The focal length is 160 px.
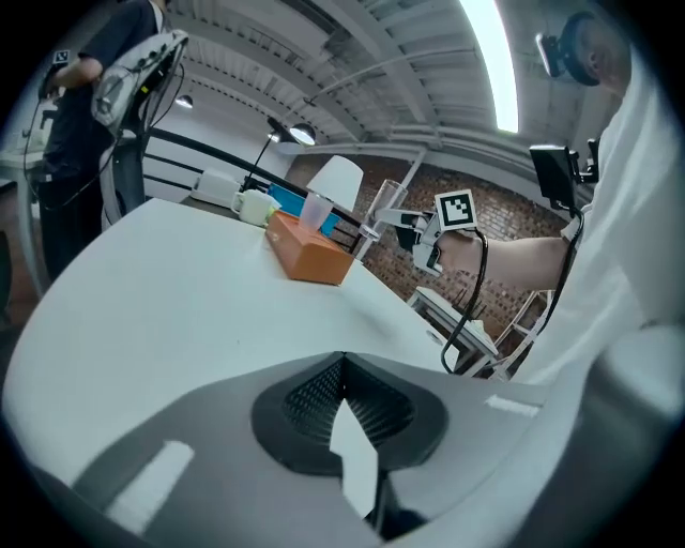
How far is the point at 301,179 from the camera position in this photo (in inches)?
188.95

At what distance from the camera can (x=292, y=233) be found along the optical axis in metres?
0.331

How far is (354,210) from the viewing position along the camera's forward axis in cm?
304.3

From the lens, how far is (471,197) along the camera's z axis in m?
0.218

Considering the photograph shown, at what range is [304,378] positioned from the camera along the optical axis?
66 millimetres

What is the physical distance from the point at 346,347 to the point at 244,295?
0.159m

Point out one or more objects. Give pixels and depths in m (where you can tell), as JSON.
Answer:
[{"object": "orange block", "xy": [311, 258], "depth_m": 0.311}, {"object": "clear glass", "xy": [387, 203]}]

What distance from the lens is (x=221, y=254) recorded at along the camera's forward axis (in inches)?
9.68

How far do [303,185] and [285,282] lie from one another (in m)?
5.204

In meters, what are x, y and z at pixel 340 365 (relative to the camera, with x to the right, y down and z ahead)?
(-0.001, 0.059, 0.095)

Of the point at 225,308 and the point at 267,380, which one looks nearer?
the point at 267,380

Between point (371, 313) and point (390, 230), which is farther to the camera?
point (390, 230)

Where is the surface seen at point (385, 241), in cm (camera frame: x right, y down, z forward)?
(69.0, -50.4, 250.3)

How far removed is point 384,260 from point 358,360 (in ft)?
8.120

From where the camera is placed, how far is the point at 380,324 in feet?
1.116

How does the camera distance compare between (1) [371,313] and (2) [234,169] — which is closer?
(1) [371,313]

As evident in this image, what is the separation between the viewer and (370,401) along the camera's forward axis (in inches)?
2.89

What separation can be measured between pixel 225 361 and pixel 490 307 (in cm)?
223.3
